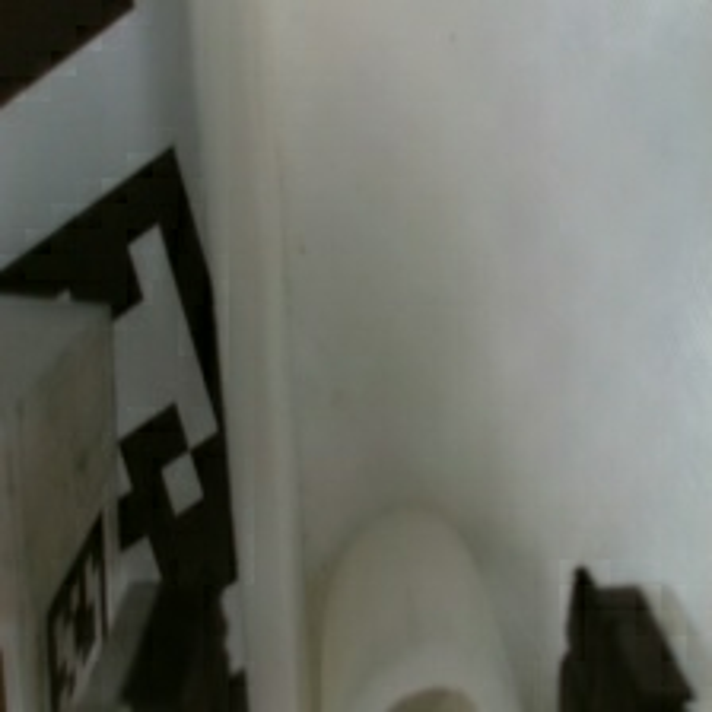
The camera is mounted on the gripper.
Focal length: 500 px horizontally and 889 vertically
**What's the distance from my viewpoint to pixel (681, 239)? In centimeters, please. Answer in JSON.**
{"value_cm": 9.3}

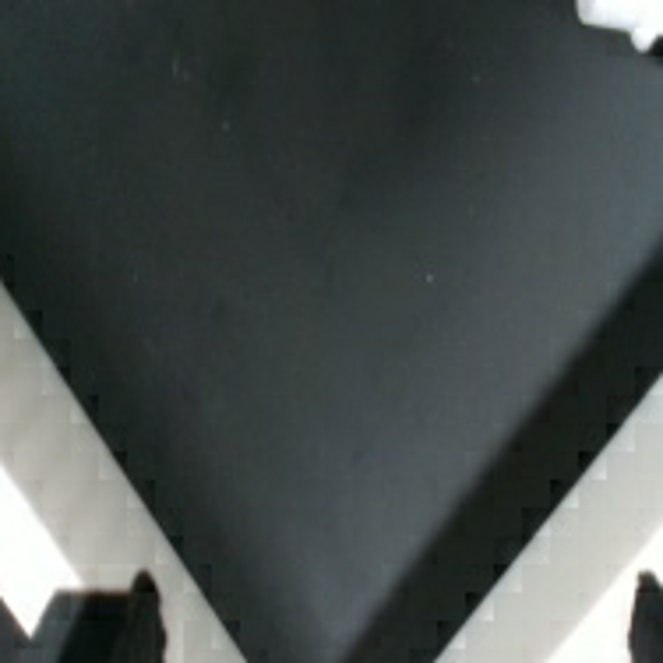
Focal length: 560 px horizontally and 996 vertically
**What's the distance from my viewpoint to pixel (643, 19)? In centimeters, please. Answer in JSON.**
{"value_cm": 11.4}

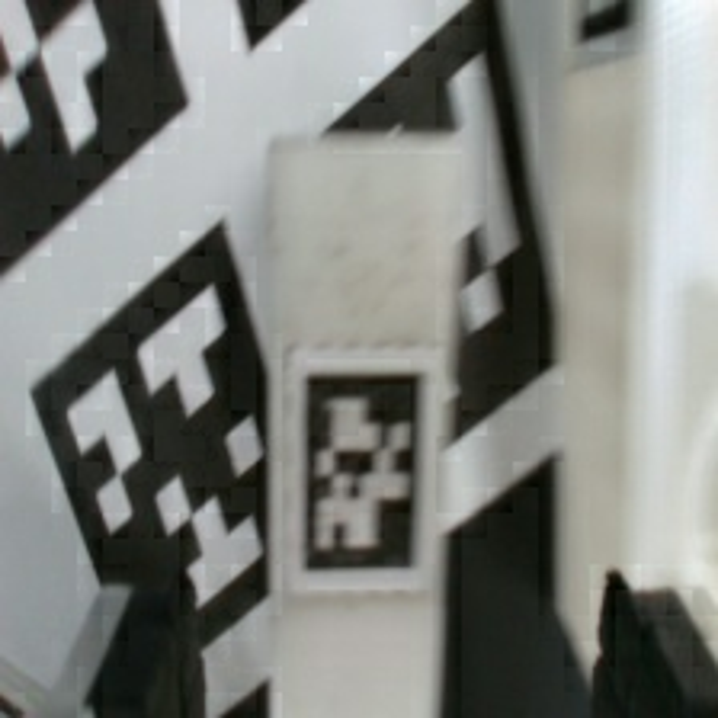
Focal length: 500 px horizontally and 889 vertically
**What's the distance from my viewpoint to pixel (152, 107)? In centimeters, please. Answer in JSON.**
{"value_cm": 10.5}

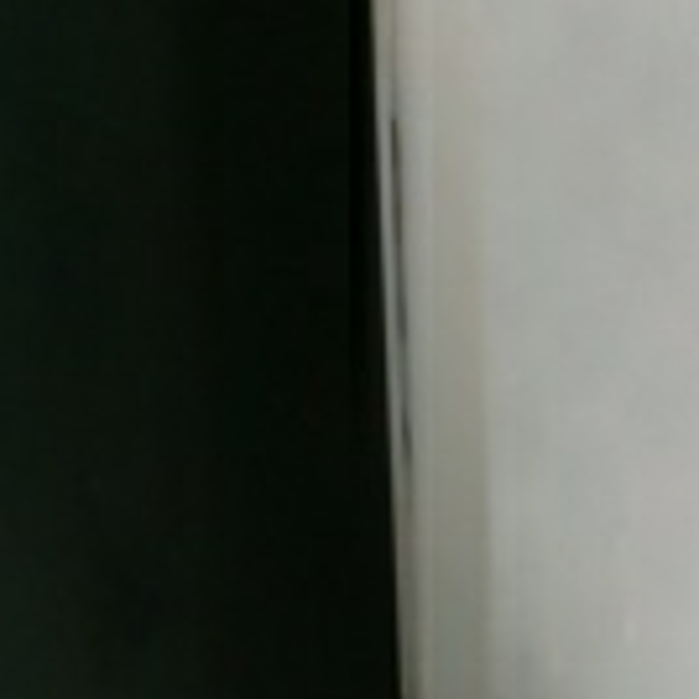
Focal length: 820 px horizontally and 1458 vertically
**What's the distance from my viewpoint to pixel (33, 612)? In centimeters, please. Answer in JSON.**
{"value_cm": 11.0}

